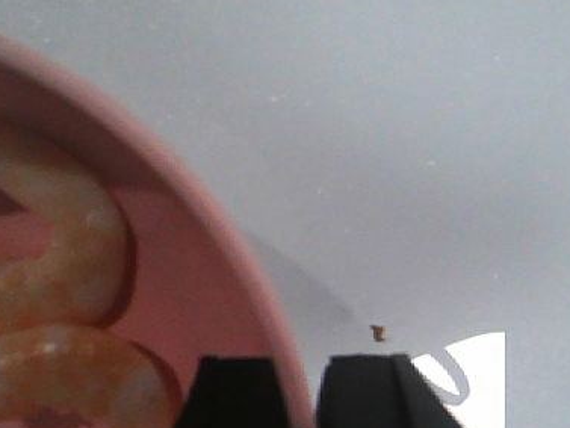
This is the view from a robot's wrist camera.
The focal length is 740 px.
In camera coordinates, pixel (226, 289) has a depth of 156 mm.
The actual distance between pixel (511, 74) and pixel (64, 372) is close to 114 mm.
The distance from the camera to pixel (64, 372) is 153 mm.
